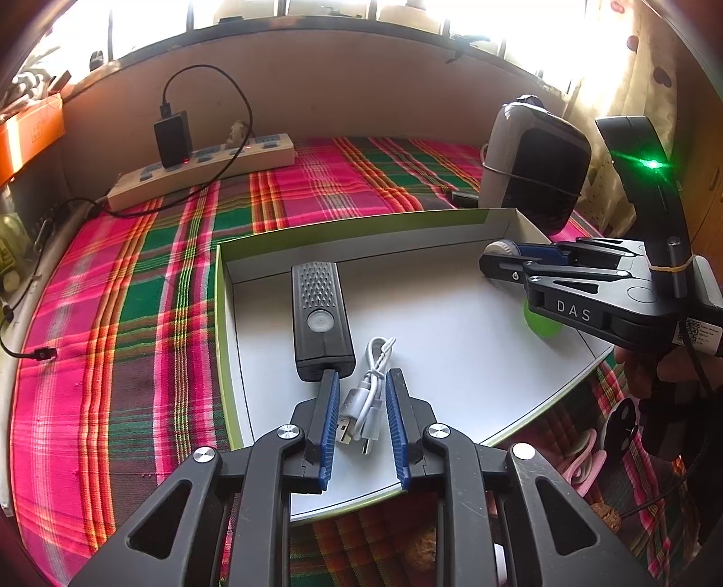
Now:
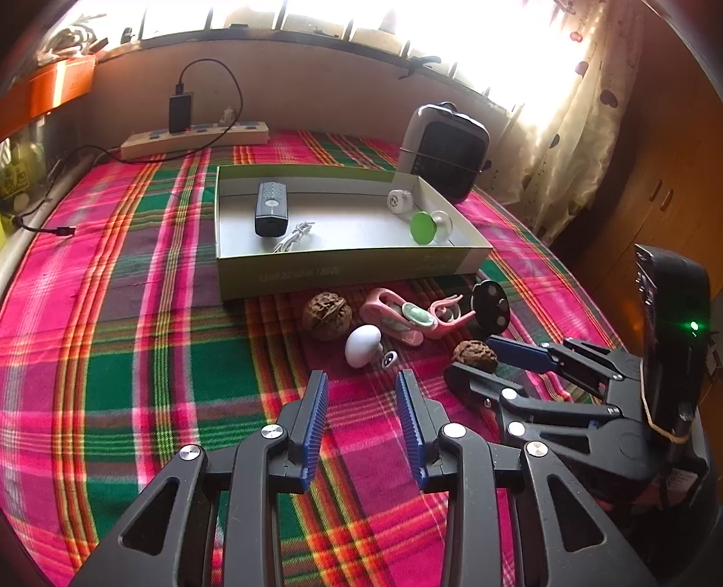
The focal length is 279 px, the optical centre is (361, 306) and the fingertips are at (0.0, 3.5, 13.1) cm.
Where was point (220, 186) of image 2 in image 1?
[231, 270]
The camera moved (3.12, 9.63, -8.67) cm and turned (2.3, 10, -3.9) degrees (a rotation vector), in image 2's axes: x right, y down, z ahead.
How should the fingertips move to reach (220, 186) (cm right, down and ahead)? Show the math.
Same point in image 1: (231, 270)
Lens distortion: too large to triangulate
Estimated depth: about 23.1 cm
Right of the camera: about -13.9 cm
Down from the camera: about -11.9 cm
Offset = (right, down, depth) - fingertips = (-13.9, -11.9, 23.1) - (0.0, 3.5, 13.1) = (-13.9, -15.4, 10.0) cm
Between the fingers? no
